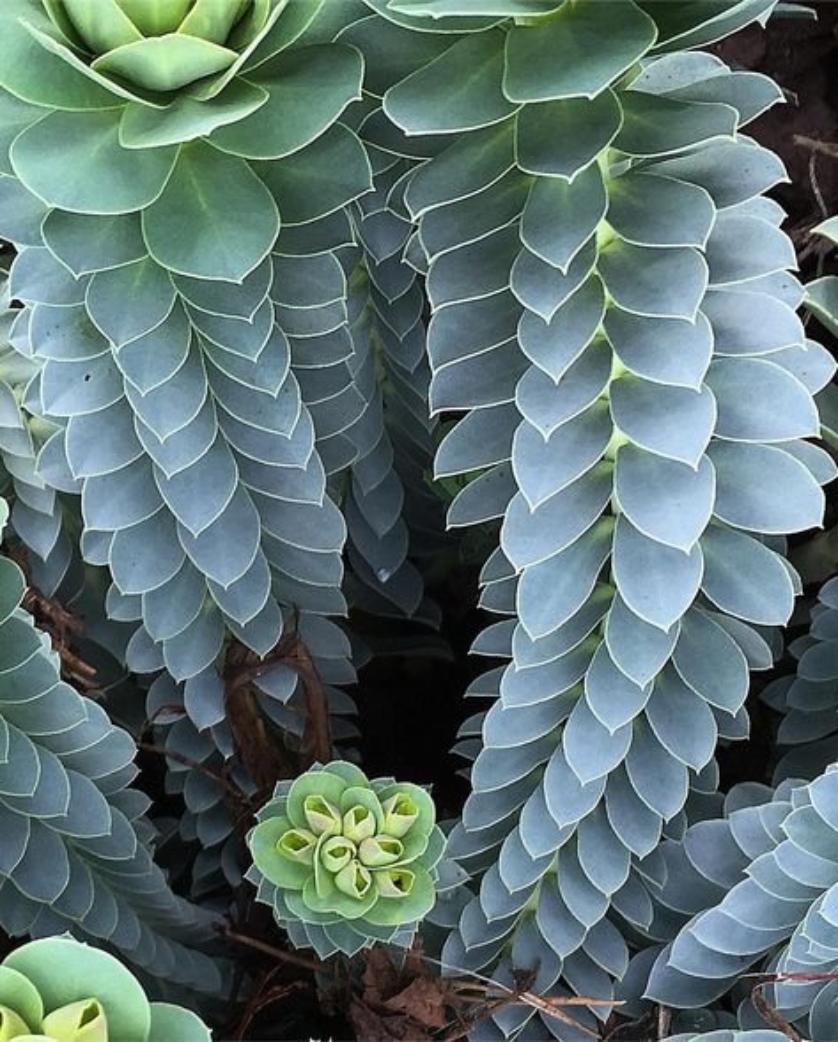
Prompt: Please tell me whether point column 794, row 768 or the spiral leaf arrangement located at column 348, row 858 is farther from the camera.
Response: I think point column 794, row 768.

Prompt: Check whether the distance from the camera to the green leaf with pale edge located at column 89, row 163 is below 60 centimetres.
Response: yes

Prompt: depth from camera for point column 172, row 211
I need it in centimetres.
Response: 29.9 centimetres.

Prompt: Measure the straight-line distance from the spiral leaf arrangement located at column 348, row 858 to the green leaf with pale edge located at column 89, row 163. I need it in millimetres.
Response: Just about 108 millimetres.

